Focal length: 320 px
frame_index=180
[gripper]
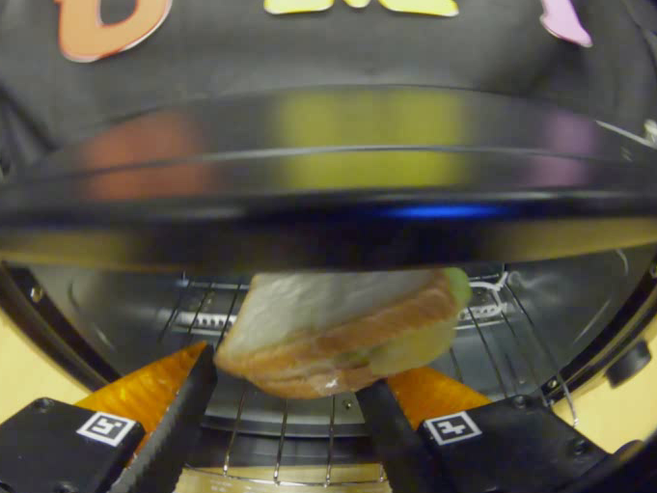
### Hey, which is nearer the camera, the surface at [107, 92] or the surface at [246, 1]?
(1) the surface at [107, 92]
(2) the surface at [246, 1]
2

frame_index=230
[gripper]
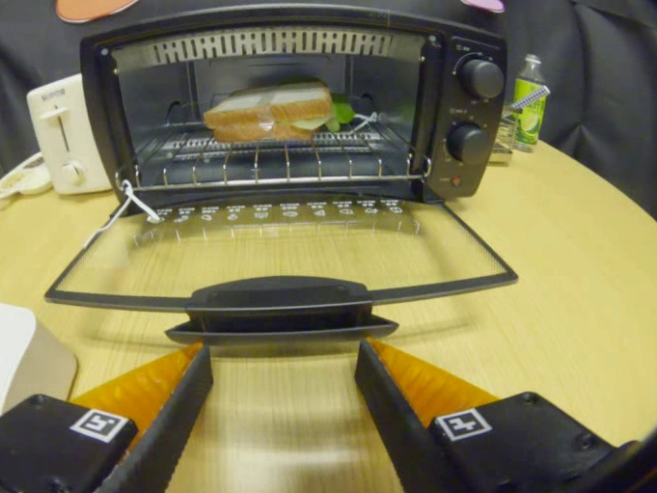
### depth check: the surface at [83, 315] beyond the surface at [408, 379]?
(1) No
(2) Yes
2

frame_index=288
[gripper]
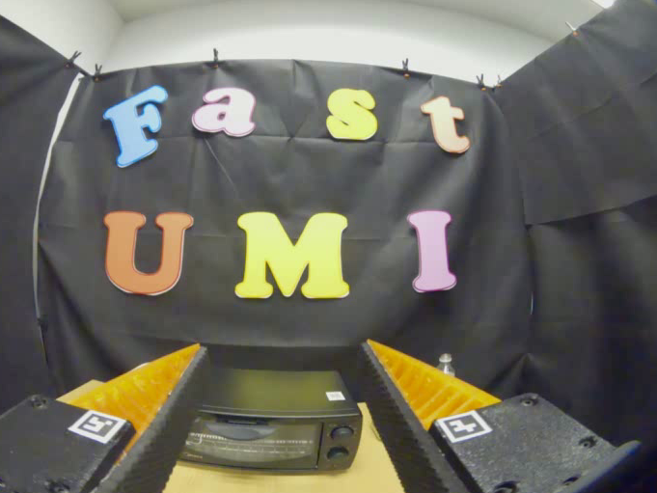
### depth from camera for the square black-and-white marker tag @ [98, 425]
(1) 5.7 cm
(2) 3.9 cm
1

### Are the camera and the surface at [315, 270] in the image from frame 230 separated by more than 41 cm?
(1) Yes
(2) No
2

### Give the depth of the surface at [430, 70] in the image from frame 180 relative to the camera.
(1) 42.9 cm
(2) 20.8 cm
1

